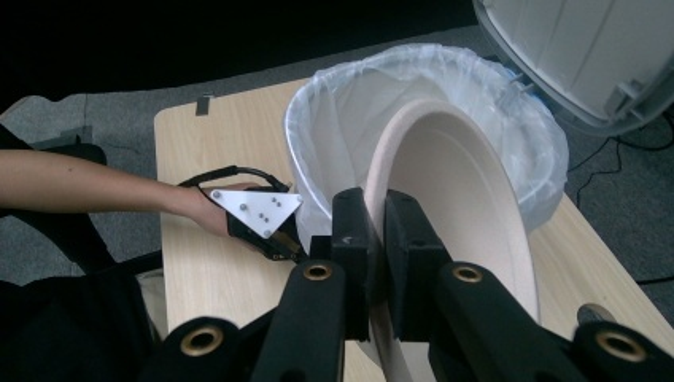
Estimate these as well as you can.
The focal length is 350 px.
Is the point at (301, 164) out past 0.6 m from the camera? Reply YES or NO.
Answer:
NO
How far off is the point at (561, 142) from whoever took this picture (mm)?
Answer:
268 mm or so.
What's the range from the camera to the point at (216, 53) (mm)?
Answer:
That's 1282 mm.
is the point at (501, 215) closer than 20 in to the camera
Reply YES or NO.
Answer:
YES
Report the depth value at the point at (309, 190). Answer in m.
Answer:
0.247 m, roughly.
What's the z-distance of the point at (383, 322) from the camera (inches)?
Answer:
3.4 in, roughly.
